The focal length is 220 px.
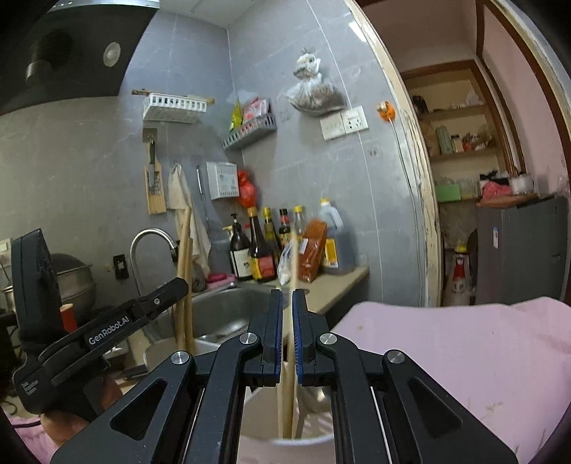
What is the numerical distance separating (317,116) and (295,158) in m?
0.19

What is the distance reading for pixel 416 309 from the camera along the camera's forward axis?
0.34 m

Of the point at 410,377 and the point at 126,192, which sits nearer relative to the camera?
the point at 410,377

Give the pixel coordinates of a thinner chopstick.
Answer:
(292, 271)

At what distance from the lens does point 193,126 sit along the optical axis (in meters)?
0.82

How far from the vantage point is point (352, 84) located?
609mm

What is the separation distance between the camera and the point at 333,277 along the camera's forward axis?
2.256ft

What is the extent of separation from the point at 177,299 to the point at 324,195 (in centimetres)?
68.8

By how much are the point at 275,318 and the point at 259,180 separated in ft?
3.08

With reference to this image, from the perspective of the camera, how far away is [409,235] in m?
0.61

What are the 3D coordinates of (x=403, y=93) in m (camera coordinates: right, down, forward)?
(0.392, -0.472, 0.518)

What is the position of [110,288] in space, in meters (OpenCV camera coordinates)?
(-0.574, 0.165, 0.547)

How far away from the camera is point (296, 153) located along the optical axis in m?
0.82

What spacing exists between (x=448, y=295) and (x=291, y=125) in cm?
156.3

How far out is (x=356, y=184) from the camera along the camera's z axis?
0.69m

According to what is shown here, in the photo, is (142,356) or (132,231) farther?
(132,231)

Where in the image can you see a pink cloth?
[446, 357]

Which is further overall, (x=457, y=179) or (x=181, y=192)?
(x=457, y=179)

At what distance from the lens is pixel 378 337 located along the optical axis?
0.31 meters
